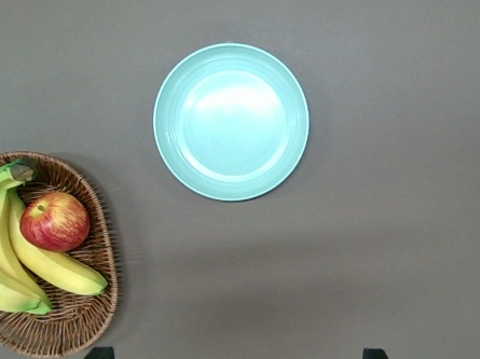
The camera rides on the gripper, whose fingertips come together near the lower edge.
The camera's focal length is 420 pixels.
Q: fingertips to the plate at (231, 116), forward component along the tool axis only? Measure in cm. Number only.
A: 39.5
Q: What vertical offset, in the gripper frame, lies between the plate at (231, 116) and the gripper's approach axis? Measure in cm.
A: up by 13.6
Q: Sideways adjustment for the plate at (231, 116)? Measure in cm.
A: left by 3.6
